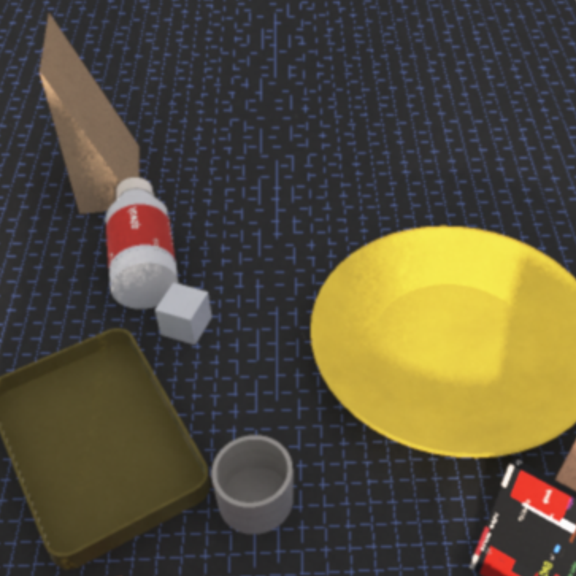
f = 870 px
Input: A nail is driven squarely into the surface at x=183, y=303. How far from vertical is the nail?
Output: 0 degrees
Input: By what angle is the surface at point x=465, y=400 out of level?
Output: 0 degrees
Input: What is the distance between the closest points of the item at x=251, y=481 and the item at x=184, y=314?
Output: 11cm
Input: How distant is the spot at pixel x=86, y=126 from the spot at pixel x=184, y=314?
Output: 19cm
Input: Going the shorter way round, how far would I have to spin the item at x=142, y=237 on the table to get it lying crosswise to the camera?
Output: 79 degrees
